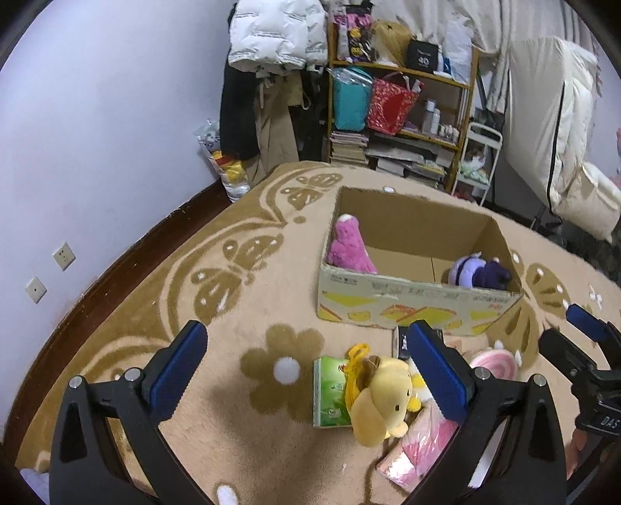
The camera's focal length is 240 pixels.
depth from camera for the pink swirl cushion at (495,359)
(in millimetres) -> 192mm
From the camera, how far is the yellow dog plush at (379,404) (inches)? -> 6.6in
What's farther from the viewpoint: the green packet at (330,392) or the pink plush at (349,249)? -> The pink plush
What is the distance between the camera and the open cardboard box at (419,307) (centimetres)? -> 23.8cm
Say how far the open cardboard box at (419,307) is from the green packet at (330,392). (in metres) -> 0.131m
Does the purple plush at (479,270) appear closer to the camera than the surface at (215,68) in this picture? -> Yes
